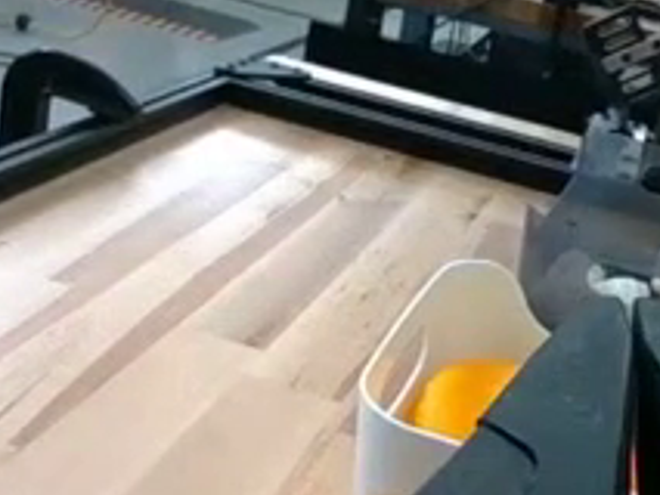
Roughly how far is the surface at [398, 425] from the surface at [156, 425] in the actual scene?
15.8 centimeters
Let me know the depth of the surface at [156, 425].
42.6 centimeters
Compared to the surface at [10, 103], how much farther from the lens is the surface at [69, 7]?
374.5 centimeters
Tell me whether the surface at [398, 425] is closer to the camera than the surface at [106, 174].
yes
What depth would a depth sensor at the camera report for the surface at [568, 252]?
47.8 centimeters
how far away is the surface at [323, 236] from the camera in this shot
62.0 centimeters
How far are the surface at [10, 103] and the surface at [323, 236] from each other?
25.2 centimeters
